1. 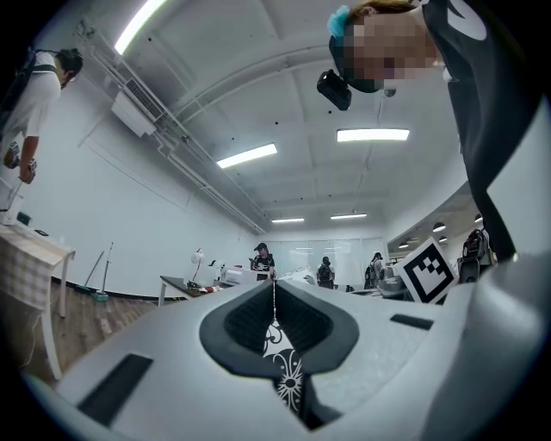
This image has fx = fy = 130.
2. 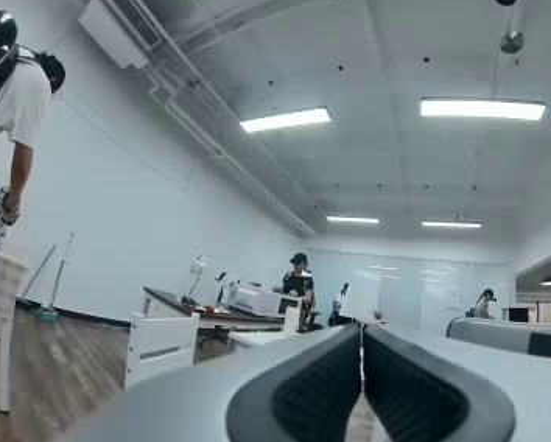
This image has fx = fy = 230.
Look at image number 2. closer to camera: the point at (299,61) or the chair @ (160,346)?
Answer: the chair @ (160,346)
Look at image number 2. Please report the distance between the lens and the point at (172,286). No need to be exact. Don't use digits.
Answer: three hundred seventy-three centimetres
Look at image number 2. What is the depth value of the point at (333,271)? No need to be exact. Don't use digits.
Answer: five hundred seventy-eight centimetres
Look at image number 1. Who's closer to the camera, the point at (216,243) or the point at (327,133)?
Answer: the point at (327,133)
